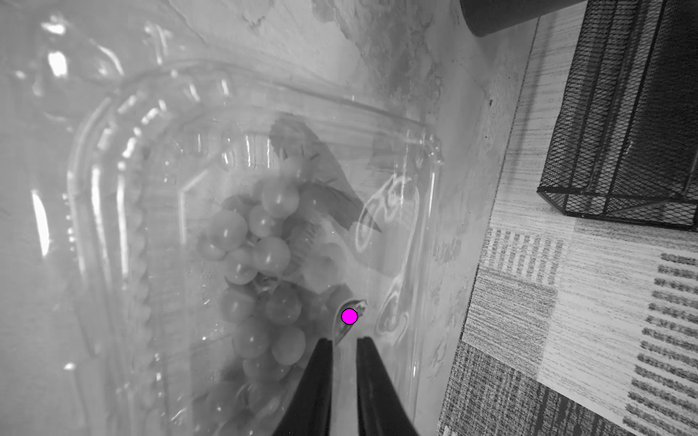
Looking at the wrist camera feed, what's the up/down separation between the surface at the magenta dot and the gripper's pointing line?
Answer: Up: 0.1 cm.
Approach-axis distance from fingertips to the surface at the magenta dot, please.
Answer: 1.7 cm.
